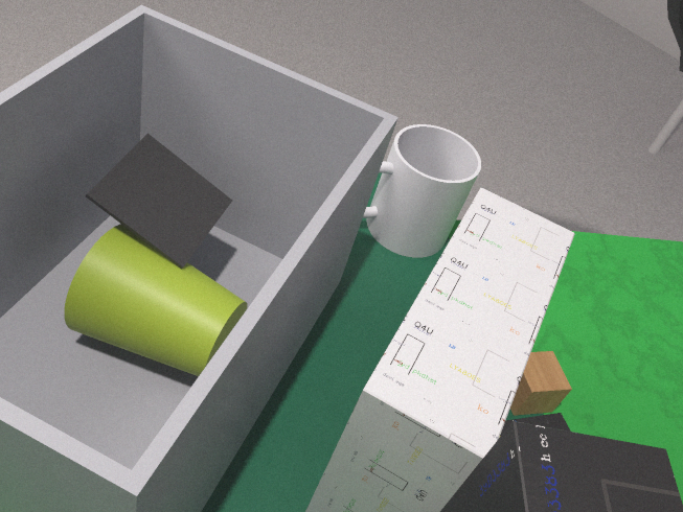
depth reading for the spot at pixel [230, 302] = 0.45 m.
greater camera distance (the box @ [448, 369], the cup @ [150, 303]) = The cup.
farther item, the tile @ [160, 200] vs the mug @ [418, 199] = The mug.
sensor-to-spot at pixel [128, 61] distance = 0.49 m.
